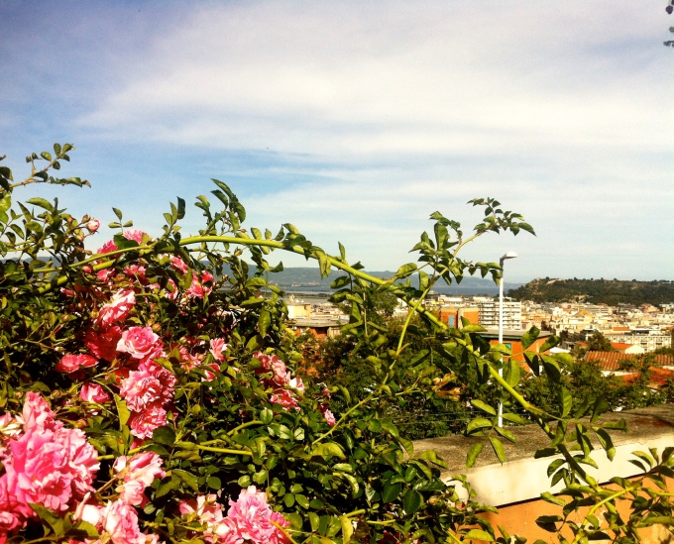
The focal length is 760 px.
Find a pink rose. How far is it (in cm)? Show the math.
Location: (137, 476)
Endpoints: (123, 499), (151, 452)
Size in pixels = √((151 − 123)² + (499 − 452)²) = 55 px
Real size ≈ 8.3 cm
Distance from the camera = focal length × real size ÷ size in pixels = 760 × 8.3 ÷ 55 = 114.7 cm
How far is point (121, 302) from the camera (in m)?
1.420
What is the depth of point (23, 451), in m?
1.045
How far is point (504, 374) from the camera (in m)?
1.264
